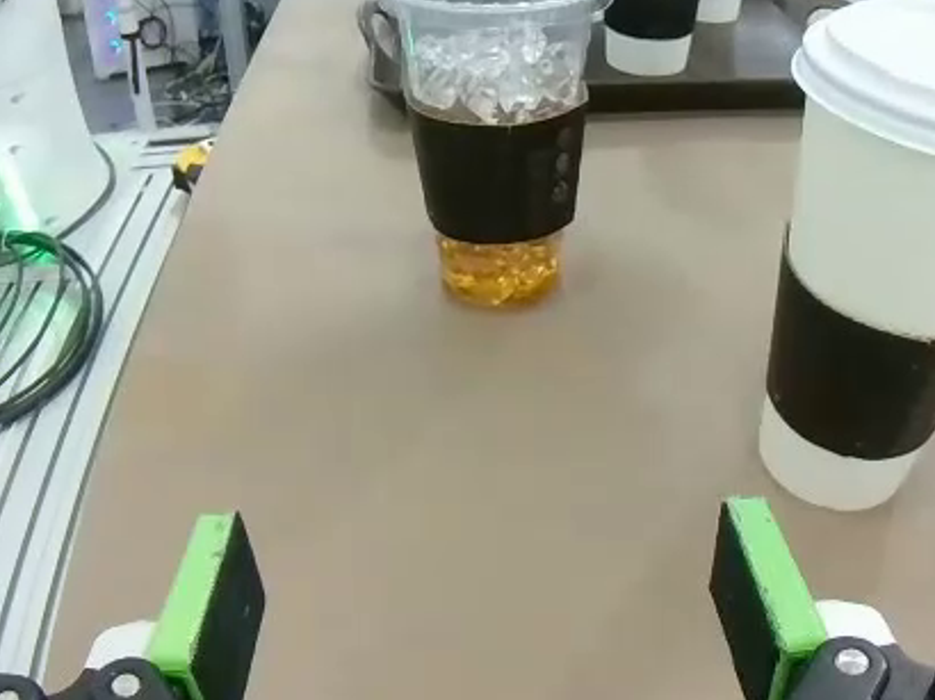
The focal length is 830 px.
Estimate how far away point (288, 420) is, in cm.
31.2
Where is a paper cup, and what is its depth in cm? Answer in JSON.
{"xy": [913, 251], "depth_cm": 21.3}
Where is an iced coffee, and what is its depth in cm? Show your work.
Position in the image: (498, 121)
Opposite edges: (400, 79), (582, 110)
Apparent size = sqrt((582 - 400)^2 + (110 - 79)^2) = 185 px
Physical size: about 7.5 cm
Distance from the camera = focal length * physical size / apparent size = 830 * 7.5 / 185 = 33.6 cm
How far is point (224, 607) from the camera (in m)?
0.11
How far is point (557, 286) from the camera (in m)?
0.39
